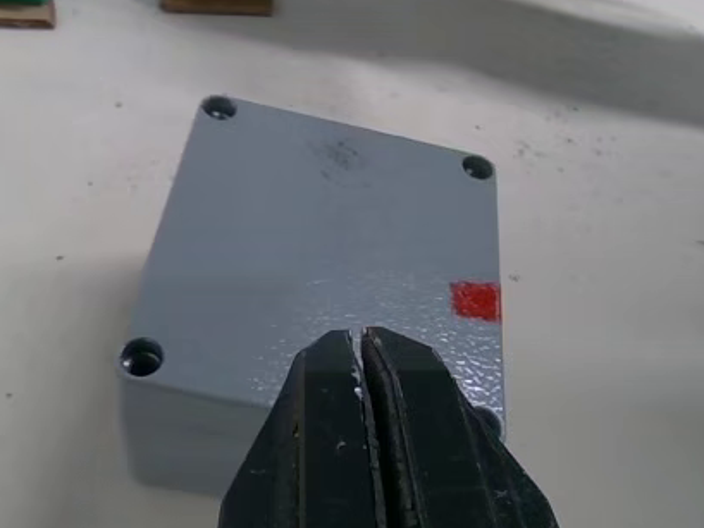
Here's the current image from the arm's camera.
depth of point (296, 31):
26.5 centimeters
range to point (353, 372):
7.9 centimeters
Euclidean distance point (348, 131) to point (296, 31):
12.3 centimeters
